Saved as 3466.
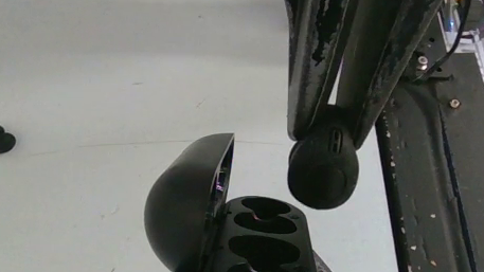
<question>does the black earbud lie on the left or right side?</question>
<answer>right</answer>
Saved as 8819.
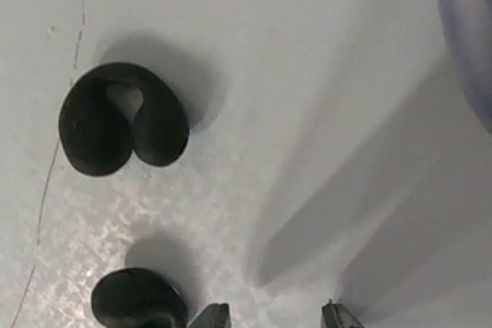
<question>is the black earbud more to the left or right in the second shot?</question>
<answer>left</answer>
